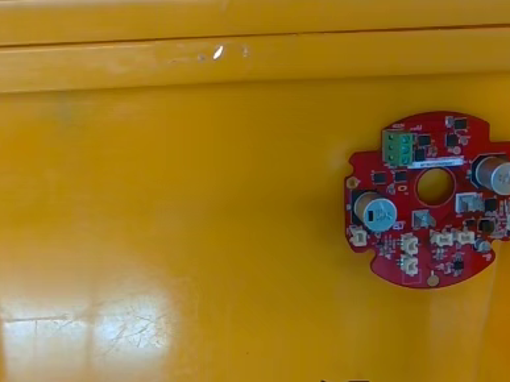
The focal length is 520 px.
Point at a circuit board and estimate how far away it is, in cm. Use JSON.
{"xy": [389, 204], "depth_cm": 23.9}
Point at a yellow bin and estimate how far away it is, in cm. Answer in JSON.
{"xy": [140, 65], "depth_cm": 17.3}
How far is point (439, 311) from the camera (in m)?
0.29
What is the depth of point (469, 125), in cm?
25.2
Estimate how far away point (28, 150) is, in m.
0.25
